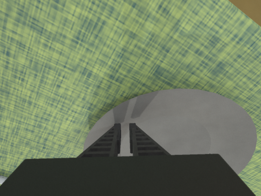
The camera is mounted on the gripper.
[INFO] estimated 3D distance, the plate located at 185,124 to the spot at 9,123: 7.4 inches.
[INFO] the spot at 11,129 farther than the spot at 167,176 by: 4.8 inches.
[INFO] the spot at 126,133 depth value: 7.5 inches.
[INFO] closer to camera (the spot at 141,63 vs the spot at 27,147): The spot at 141,63.
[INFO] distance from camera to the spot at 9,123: 7.3 inches.
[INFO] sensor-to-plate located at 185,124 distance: 7.3 inches.
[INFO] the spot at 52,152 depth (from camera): 8.4 inches.
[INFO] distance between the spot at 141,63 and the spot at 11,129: 6.3 inches.
